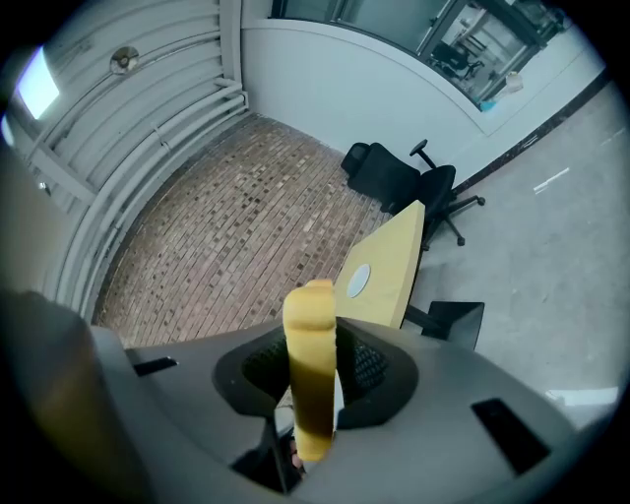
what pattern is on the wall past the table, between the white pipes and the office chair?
rows of small bricks
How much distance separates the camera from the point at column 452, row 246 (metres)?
1.019
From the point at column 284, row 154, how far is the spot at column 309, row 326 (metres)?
1.748
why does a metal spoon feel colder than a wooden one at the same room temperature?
Metal conducts heat away from your hand faster than wood does.
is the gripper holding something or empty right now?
holding something
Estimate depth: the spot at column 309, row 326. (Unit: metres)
0.073
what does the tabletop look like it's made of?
light wood or wood laminate
